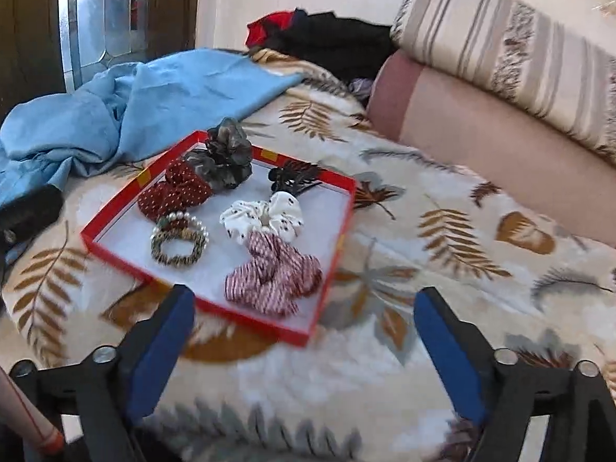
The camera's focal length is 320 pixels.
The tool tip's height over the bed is 16.6 cm.
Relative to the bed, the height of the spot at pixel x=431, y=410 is 0.0 cm.
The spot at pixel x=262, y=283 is 2.8 cm above the bed.
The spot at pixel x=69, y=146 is 5.3 cm above the bed.
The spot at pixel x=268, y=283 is 2.9 cm above the bed.
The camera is 27.4 cm above the bed.
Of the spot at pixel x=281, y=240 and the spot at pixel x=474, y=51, the spot at pixel x=474, y=51 is higher.
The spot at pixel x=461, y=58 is 21.4 cm above the bed.
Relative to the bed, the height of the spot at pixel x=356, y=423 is 0.0 cm.
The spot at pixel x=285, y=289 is 3.1 cm above the bed.
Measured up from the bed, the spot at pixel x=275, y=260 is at 3.6 cm.
